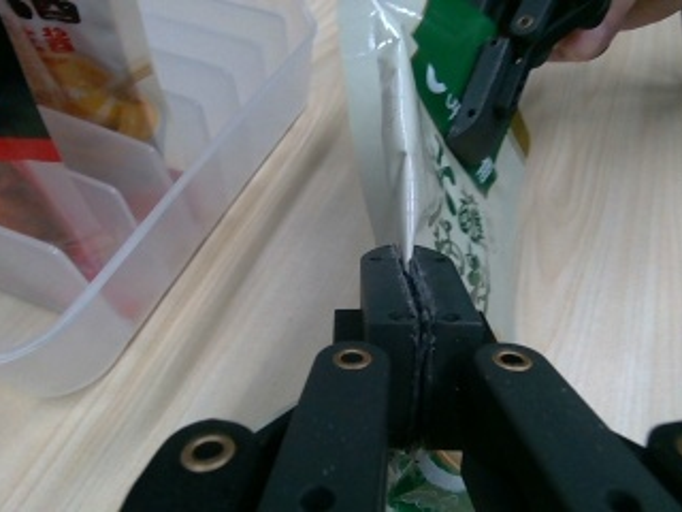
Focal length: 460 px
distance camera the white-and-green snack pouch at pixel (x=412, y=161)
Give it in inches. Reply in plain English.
4.4 inches from the camera.
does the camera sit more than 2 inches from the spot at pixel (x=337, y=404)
yep
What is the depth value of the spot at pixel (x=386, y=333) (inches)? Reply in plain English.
I'd estimate 3.2 inches.
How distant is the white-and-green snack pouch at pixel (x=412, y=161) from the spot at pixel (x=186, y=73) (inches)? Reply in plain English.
The distance is about 7.7 inches.
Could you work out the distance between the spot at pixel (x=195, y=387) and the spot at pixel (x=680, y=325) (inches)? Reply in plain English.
Roughly 8.4 inches in a straight line.
